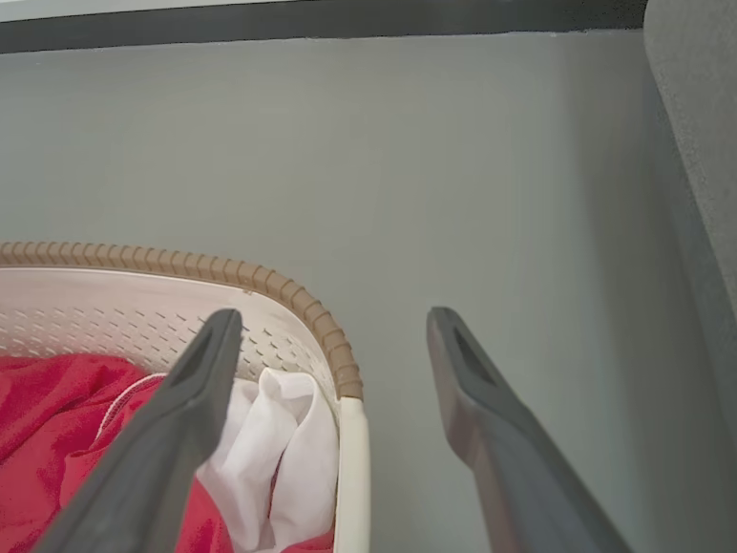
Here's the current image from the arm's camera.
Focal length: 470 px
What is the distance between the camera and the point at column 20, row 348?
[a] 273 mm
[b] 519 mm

a

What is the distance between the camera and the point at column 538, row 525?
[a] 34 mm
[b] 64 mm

b

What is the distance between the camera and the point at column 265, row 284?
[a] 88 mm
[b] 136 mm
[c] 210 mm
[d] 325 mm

c

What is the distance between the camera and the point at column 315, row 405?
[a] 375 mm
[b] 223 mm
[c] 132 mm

b

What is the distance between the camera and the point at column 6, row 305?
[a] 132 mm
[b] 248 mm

b

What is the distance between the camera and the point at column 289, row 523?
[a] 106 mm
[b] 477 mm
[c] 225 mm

c

